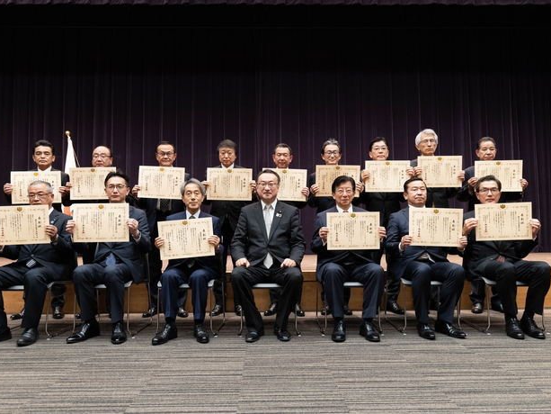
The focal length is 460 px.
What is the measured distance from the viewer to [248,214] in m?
4.03

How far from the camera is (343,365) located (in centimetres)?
295

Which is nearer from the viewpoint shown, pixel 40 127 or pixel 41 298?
pixel 41 298

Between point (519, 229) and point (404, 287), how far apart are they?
3.43 ft

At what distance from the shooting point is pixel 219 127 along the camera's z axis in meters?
8.29

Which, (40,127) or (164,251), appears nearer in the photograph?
(164,251)

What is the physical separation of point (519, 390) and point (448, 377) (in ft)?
1.22

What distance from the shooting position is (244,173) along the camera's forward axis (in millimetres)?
4325

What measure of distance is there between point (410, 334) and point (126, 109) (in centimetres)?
651

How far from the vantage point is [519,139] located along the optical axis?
859cm

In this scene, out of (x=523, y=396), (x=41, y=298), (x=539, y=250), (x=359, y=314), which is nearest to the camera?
(x=523, y=396)

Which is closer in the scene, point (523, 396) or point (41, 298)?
point (523, 396)

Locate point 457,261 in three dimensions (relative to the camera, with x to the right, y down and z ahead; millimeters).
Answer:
(2364, 704, 6026)

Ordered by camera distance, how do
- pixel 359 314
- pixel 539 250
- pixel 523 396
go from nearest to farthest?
pixel 523 396, pixel 359 314, pixel 539 250

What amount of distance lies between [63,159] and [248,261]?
568 centimetres

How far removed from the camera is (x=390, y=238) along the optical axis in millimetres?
4023

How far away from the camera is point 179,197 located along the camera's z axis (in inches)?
168

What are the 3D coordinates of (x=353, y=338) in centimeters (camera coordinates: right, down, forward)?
(62, 105, 369)

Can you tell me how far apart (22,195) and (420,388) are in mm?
3703

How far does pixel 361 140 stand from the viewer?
27.6 ft

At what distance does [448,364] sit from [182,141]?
252 inches

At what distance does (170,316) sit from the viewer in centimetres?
367

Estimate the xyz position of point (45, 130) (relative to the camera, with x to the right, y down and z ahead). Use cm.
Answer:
(-409, -137, 819)
